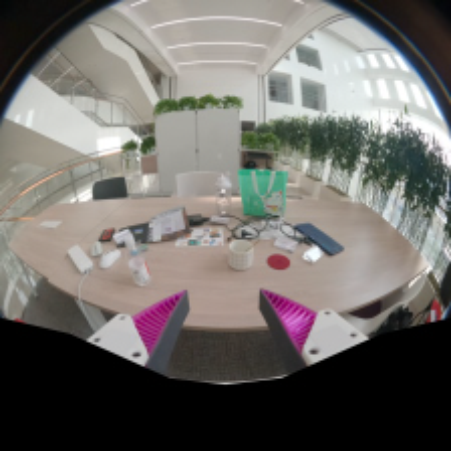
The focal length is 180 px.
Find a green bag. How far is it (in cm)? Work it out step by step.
Pixel: (262, 194)
Edge pixels: (240, 193), (284, 193)
Span in the image = 284 − 240 = 44 px
True span ≈ 24.0 cm
Distance = focal length × true span / span in the image = 180 × 24.0 / 44 = 98.2 cm
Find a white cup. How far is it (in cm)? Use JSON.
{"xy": [242, 254], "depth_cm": 57.7}
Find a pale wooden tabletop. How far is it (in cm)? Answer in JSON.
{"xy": [202, 282], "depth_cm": 54.5}
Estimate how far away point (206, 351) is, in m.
0.929
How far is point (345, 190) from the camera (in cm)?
268.8
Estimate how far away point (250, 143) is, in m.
3.076
